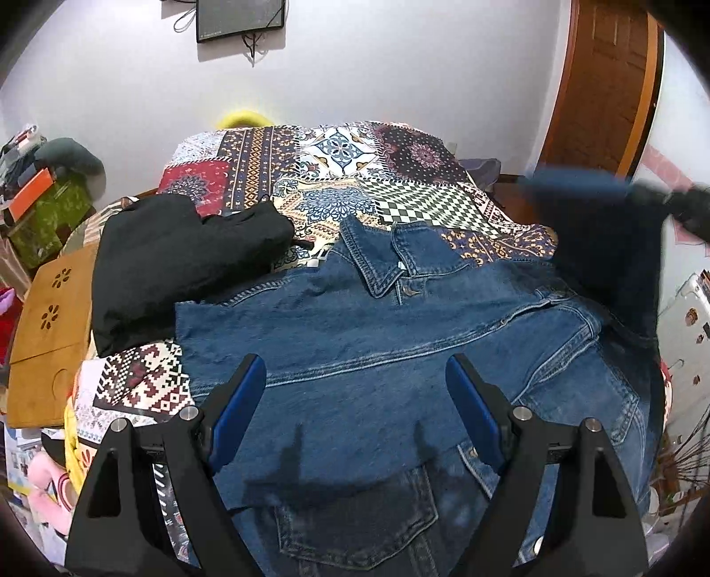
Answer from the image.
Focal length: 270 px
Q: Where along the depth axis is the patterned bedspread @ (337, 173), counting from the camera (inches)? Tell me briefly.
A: Estimated at 21.4 inches.
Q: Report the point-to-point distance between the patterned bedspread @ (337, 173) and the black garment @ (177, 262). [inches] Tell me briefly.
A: 15.9 inches
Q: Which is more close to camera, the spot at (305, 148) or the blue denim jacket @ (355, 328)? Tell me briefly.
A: It looks like the blue denim jacket @ (355, 328) is nearer.
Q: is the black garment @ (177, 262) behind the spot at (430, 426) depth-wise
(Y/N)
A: Y
